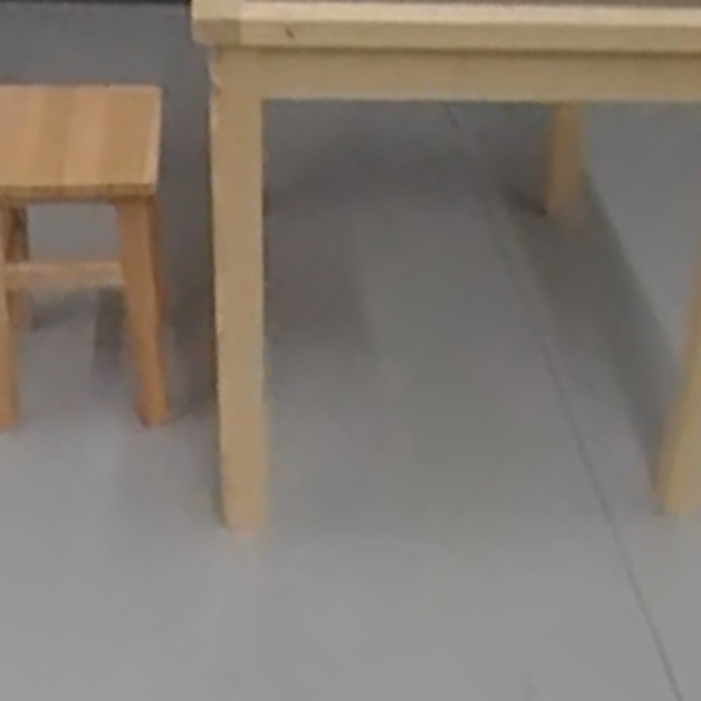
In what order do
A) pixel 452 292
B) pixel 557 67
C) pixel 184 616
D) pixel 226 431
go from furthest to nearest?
pixel 452 292 > pixel 184 616 > pixel 226 431 > pixel 557 67

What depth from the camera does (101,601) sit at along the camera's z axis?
161.2 centimetres

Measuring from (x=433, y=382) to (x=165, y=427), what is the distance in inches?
15.39

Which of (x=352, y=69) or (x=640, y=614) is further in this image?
(x=640, y=614)

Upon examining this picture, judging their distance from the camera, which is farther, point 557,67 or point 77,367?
point 77,367

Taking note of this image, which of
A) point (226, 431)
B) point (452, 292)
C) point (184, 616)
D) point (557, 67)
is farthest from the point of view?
point (452, 292)

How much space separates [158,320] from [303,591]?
368mm

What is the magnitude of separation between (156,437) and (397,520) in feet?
1.018

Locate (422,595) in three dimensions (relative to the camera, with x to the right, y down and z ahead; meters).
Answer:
(0.083, 0.280, 1.530)

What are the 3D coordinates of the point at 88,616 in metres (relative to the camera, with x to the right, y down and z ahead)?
(-0.313, 0.318, 1.614)

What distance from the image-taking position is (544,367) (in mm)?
1783

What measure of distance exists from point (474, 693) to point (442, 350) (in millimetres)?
561

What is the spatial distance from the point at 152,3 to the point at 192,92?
29.1 centimetres

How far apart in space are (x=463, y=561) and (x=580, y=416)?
263 millimetres

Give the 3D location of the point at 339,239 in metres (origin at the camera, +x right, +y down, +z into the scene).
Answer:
(-0.016, -0.163, 1.953)

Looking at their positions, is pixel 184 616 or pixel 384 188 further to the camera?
pixel 384 188

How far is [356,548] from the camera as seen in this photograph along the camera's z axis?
160.5 cm

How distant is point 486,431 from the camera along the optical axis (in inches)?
67.58

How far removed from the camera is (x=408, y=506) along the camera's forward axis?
5.423 ft

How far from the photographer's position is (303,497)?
167.8 centimetres

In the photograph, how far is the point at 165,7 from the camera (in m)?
2.465

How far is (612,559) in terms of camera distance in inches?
59.08

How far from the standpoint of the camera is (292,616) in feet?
5.072
